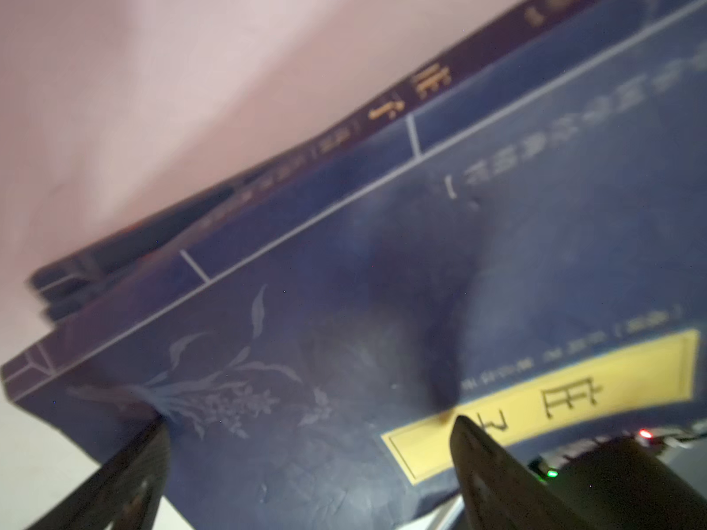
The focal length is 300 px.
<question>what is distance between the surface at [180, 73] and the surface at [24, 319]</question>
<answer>About 8.9 cm, straight-line.</answer>
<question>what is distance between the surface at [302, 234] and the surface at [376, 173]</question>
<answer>About 2.2 cm, straight-line.</answer>
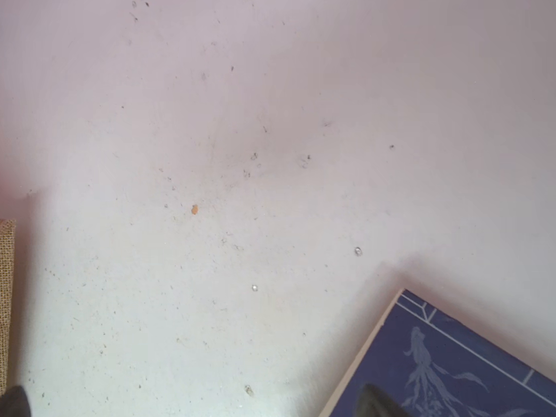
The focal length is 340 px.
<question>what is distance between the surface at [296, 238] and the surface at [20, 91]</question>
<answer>About 33.1 cm, straight-line.</answer>
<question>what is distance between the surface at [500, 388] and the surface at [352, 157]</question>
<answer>About 15.3 cm, straight-line.</answer>
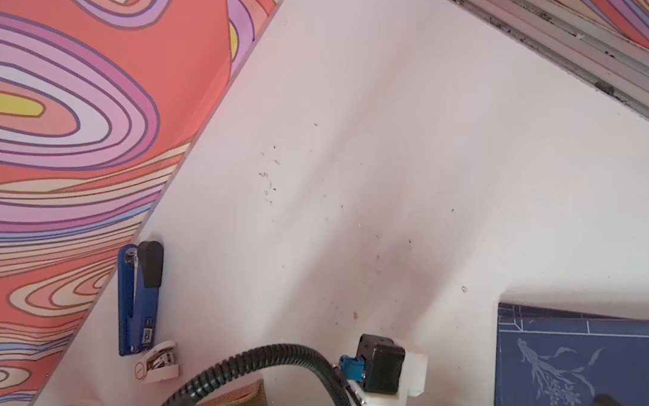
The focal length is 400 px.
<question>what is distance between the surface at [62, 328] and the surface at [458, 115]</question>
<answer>About 78.5 cm, straight-line.</answer>
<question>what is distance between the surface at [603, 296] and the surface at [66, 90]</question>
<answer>About 66.0 cm, straight-line.</answer>
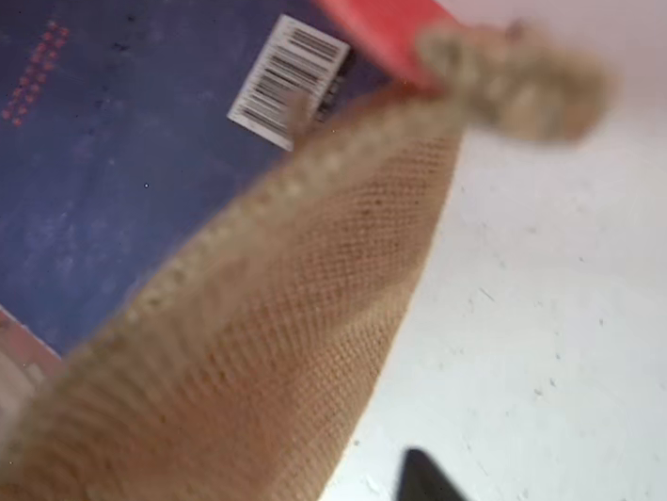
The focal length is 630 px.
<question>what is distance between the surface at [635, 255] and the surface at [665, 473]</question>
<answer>About 7.5 cm, straight-line.</answer>
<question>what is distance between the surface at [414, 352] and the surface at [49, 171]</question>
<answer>About 16.5 cm, straight-line.</answer>
